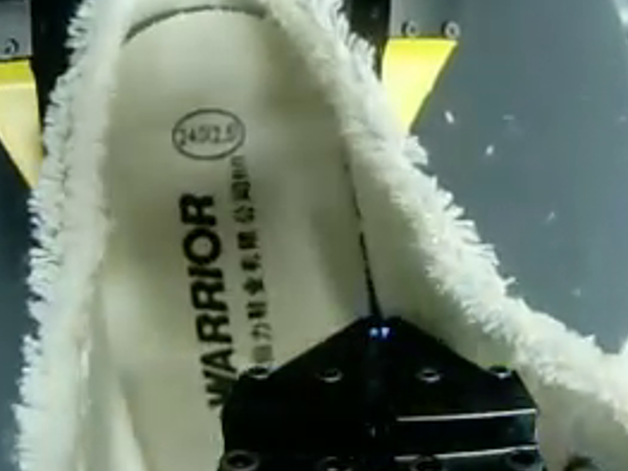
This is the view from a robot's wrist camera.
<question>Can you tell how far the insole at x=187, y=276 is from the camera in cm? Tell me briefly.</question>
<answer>Somewhere near 11.6 centimeters.</answer>
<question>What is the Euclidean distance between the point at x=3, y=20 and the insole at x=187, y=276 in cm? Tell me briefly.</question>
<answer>7.1 centimeters or so.</answer>
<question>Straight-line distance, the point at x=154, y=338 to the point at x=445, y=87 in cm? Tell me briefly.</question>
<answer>Estimated: 11.8 centimeters.</answer>
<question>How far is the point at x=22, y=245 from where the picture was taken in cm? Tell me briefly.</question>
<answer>Approximately 12.5 centimeters.</answer>
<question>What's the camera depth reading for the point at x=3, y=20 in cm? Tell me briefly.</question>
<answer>Around 8.5 centimeters.</answer>
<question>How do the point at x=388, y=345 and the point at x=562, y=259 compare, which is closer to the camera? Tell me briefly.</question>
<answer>Closer: the point at x=388, y=345</answer>
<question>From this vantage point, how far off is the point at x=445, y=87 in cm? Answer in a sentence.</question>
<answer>I'd estimate 15.7 centimeters.</answer>
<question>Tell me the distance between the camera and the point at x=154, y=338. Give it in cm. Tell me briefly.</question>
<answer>About 11.4 centimeters from the camera.</answer>
